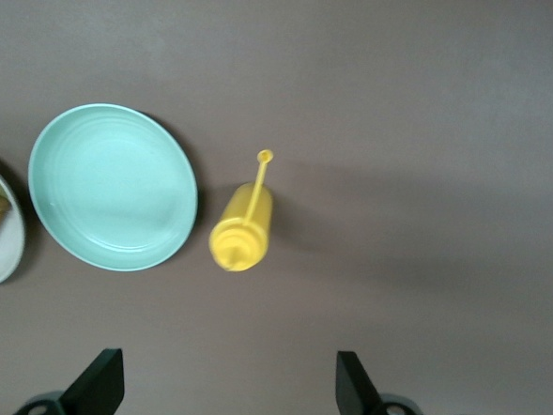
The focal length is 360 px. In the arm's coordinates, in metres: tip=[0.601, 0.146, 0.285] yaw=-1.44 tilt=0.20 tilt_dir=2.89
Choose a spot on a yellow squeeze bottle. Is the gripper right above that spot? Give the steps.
Yellow squeeze bottle: at (239, 237)
Going straight down, the gripper lands at: (255, 249)
Offset right in the image ~ -0.013 m
Offset up in the image ~ 0.012 m
Image right, in the arm's axes = (cos(yaw), sin(yaw)) = (cos(-1.44), sin(-1.44)) = (0.130, -0.991)
Image up, in the arm's axes = (-sin(yaw), cos(yaw)) = (0.991, 0.130)
Move = offset right * image right + offset up * image up = -0.013 * (0.130, -0.991) + 0.012 * (0.991, 0.130) = (0.010, 0.014) m
New position = tip + move = (0.601, 0.146) + (0.010, 0.014) = (0.611, 0.160) m
Length of the move = sqrt(0.010**2 + 0.014**2) = 0.017 m
Lined up (within 0.02 m)? 0.017 < 0.02, so yes
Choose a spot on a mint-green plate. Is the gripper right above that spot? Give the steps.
Mint-green plate: at (112, 178)
Going straight down, the gripper lands at: (255, 249)
Offset right in the image ~ -0.182 m
Offset up in the image ~ 0.033 m
Image right, in the arm's axes = (cos(yaw), sin(yaw)) = (cos(-1.44), sin(-1.44)) = (0.130, -0.991)
Image up, in the arm's axes = (-sin(yaw), cos(yaw)) = (0.991, 0.130)
Move = offset right * image right + offset up * image up = -0.182 * (0.130, -0.991) + 0.033 * (0.991, 0.130) = (0.009, 0.185) m
New position = tip + move = (0.601, 0.146) + (0.009, 0.185) = (0.610, 0.331) m
Length of the move = sqrt(0.009**2 + 0.185**2) = 0.185 m
Lined up (within 0.02 m)? 0.185 >= 0.02, so no
